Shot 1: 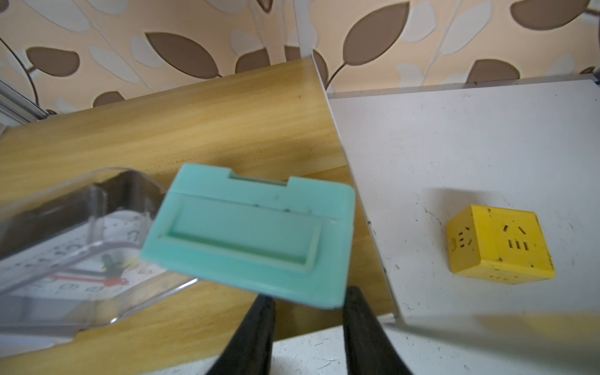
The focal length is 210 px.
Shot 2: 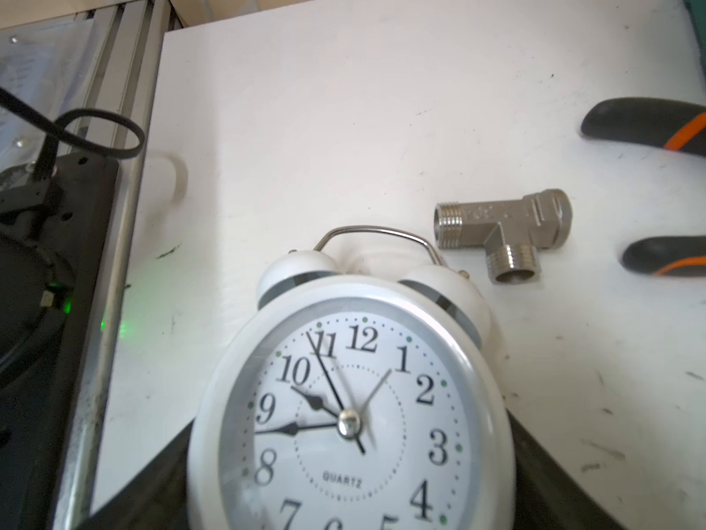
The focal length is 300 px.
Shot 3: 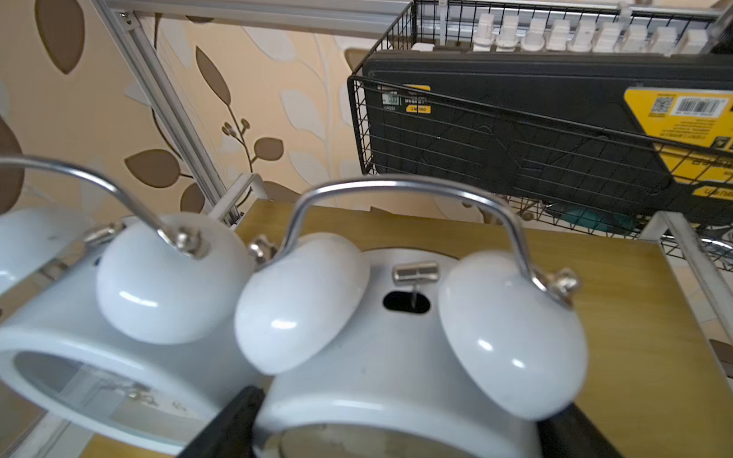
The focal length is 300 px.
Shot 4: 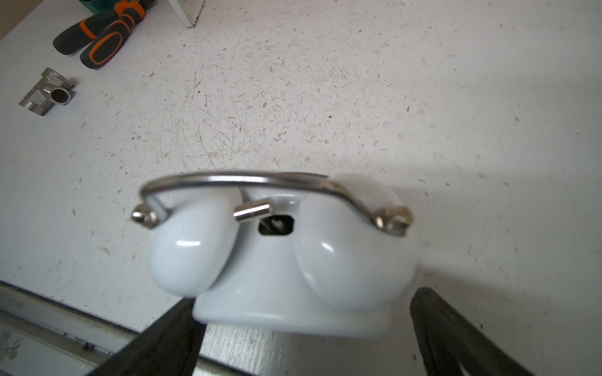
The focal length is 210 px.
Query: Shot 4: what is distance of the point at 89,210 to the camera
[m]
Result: It's roughly 0.202 meters from the lens.
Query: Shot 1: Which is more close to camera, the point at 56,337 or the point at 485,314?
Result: The point at 56,337, by the look of it.
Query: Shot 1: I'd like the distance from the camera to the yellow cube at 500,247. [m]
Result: Estimated at 0.198 meters.
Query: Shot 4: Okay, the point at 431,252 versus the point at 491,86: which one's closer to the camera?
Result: Going with the point at 431,252.
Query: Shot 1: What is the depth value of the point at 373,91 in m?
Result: I'd say 0.413 meters.
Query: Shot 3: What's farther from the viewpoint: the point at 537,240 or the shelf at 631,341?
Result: The point at 537,240 lies farther out.
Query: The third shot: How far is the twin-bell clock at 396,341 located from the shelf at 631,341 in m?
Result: Looks like 0.156 meters.
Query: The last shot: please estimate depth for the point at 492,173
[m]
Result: About 0.151 meters from the camera.
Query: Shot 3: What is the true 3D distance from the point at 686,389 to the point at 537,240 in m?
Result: Around 0.099 meters, point to point.
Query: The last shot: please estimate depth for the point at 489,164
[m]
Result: I'd say 0.154 meters.
